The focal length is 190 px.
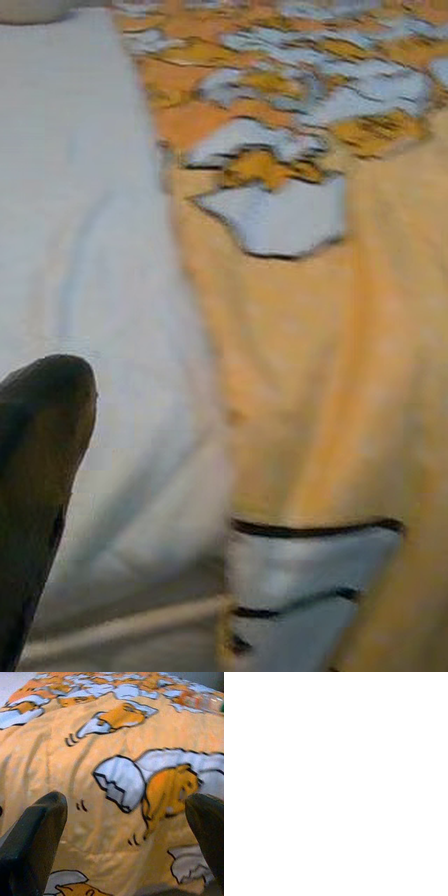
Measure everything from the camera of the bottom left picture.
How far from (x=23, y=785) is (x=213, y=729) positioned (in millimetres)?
447

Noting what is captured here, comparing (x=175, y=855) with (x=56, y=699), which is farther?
(x=56, y=699)

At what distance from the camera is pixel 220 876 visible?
7.7cm

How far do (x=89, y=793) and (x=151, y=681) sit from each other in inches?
30.83

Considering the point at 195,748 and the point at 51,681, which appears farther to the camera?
the point at 51,681

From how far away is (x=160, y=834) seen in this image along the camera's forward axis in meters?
0.404

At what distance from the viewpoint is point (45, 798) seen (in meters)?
0.092

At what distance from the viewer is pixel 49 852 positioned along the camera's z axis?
7.7 cm

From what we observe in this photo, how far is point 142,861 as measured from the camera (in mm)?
413

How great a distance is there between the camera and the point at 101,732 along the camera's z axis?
0.412 m

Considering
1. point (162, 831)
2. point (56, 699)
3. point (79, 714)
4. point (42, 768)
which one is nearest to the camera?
point (42, 768)

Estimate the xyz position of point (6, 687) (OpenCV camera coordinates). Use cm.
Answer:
(-44.6, -40.9, 80.1)

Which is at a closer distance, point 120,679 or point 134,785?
point 134,785

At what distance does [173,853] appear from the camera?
448mm

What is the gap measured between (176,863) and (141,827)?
16.9cm

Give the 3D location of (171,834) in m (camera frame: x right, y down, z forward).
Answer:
(0.127, 0.109, 0.412)

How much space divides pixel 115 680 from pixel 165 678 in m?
0.260

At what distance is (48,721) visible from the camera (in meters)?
0.448

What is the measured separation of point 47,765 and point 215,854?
30.7 centimetres

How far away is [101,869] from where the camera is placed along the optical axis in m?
0.408

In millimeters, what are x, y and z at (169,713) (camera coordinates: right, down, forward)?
(161, -198, 530)

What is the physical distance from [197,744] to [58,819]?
0.402 meters

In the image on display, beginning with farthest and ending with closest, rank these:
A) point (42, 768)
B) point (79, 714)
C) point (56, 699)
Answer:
point (56, 699) → point (79, 714) → point (42, 768)
